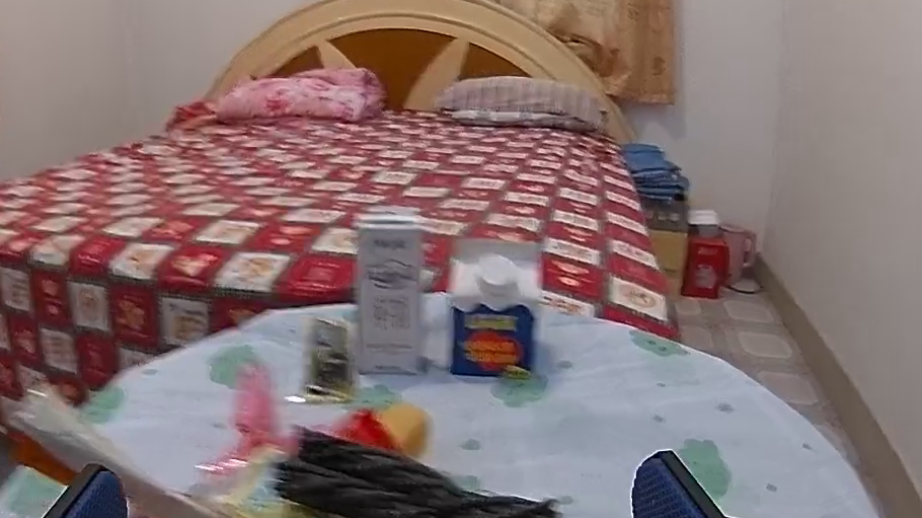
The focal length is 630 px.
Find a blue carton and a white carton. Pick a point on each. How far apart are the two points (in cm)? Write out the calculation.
Blue carton: pixel (493, 323), depth ≈ 50.9 cm
White carton: pixel (392, 293), depth ≈ 51.1 cm
Offset in the image plane ≈ 8.7 cm
Depth offset = 51.1 - 50.9 = 0.2 cm
Distance = sqrt(offset in the image plane^2 + depth offset^2) = sqrt(8.7^2 + 0.2^2) = 8.7 cm
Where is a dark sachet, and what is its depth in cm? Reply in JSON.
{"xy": [331, 349], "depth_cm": 54.9}
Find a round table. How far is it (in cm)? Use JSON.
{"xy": [737, 455], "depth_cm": 38.5}
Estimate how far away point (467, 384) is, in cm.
51.3
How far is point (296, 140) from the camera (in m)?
1.910
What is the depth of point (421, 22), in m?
2.539
